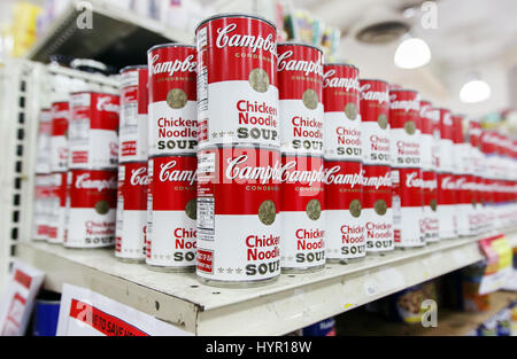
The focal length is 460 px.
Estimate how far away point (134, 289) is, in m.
0.356
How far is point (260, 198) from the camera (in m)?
0.347
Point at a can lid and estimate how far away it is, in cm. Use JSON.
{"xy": [234, 15], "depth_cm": 35.5}
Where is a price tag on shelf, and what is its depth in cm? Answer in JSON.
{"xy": [106, 317], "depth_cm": 37.9}
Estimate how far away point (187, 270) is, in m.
0.388
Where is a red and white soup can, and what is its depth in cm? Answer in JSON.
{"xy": [239, 216], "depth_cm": 34.0}
